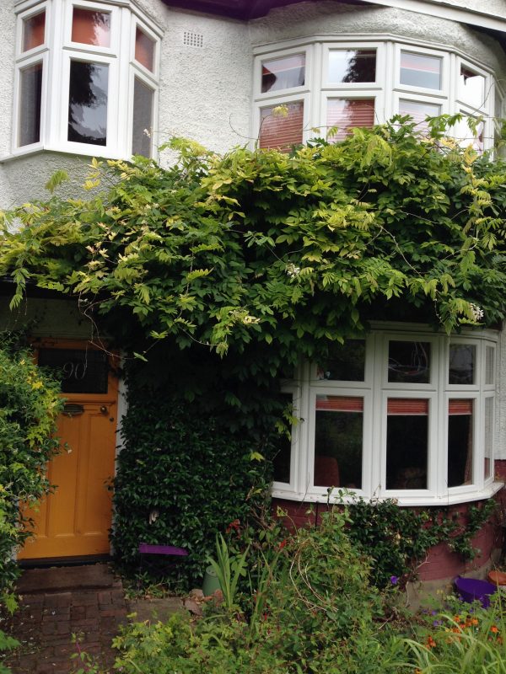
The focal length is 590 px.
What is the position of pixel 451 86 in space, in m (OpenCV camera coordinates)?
(2.18, -2.75, 6.41)

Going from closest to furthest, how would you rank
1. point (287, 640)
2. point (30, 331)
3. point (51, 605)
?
1. point (287, 640)
2. point (51, 605)
3. point (30, 331)

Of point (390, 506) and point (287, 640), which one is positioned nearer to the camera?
point (287, 640)

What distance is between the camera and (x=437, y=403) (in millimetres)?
5723

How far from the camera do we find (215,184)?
4.91m

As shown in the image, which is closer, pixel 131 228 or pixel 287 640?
pixel 287 640

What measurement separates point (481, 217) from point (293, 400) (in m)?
2.37

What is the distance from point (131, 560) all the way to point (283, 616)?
1.99 m

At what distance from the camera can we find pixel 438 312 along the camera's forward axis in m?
5.18

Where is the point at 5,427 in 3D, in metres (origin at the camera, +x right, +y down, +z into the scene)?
(-1.66, 0.61, 3.94)

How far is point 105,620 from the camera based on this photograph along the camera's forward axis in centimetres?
454

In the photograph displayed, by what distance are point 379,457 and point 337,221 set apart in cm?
231

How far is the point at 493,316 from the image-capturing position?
526 cm

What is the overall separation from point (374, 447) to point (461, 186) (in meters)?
2.53

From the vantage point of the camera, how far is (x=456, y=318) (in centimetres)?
506

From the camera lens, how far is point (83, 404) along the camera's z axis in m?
5.87

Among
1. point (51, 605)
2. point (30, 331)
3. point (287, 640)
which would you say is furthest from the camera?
point (30, 331)

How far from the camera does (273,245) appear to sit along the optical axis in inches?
198

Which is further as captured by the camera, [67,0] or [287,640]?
[67,0]

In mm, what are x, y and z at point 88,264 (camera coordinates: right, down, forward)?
(-1370, -599, 4867)

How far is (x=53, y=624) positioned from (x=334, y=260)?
360cm

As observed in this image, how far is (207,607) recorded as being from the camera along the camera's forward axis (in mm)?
4320

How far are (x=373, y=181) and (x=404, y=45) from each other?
220 centimetres
